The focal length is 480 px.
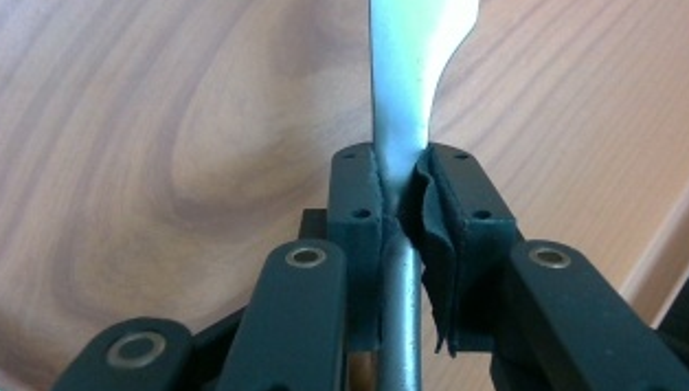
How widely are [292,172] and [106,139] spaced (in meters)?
0.043

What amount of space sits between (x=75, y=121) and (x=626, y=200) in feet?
0.572

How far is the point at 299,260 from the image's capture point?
0.076 meters

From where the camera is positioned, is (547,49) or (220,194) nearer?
(220,194)

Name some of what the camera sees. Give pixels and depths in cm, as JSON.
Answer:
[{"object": "knife", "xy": [418, 62], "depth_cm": 9.4}]

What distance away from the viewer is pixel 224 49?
0.383 feet

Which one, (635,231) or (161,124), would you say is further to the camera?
(635,231)

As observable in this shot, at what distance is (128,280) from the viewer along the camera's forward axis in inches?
4.34

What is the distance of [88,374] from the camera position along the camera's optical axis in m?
0.056

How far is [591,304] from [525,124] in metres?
0.099

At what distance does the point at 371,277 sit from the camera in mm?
81

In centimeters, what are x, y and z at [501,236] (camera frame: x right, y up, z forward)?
(2.6, -0.7, 7.7)

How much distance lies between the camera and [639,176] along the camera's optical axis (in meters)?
0.171

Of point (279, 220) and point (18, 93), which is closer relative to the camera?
point (18, 93)

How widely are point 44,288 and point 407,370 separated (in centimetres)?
7.9

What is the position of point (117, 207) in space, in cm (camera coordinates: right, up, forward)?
(-5.1, -0.3, 10.9)

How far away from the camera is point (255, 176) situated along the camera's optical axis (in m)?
0.120

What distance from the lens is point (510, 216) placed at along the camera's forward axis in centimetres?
7.8
